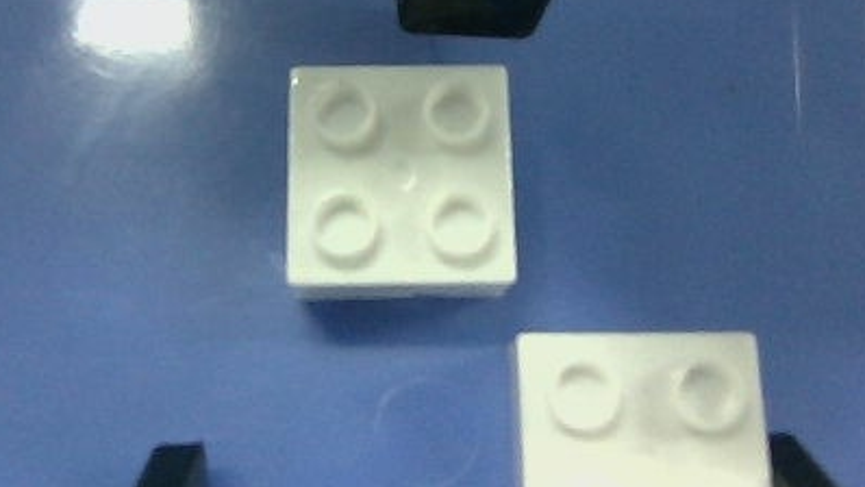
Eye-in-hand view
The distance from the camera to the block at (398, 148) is 14 centimeters.
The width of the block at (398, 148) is 3 centimeters.
